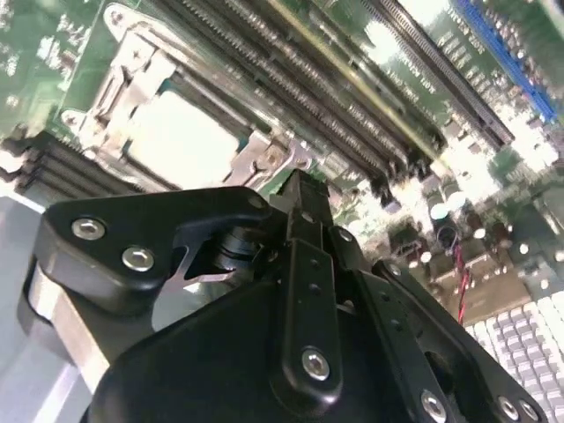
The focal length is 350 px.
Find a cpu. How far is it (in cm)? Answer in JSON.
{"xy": [181, 142], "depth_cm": 15.8}
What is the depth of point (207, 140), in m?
0.157
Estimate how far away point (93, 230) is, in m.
0.073
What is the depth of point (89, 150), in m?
0.172
